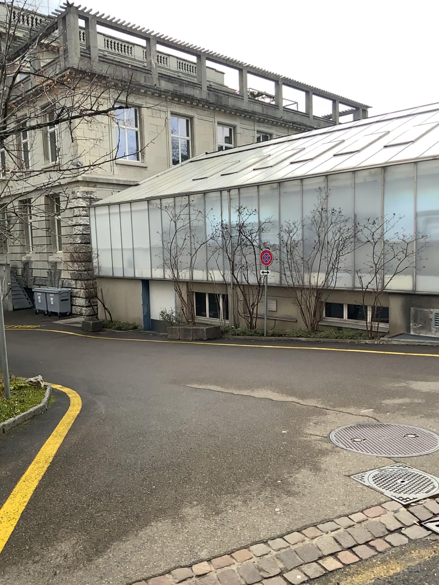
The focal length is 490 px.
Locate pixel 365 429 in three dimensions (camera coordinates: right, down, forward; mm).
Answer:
(1350, 1316, 4457)

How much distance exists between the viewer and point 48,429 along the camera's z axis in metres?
4.74

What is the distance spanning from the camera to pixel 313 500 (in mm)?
3123

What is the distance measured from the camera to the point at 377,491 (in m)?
3.19

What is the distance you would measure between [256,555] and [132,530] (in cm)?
74

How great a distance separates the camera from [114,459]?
3926mm

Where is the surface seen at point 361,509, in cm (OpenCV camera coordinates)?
(88, 138, 300)

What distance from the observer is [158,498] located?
3.20 metres

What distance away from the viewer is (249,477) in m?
3.50

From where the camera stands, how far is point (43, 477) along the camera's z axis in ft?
11.8

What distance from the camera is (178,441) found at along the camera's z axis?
171 inches

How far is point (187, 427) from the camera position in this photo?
4746 mm

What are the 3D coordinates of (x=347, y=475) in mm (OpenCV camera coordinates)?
(923, 1354, 3479)

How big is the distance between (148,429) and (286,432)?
1.31m
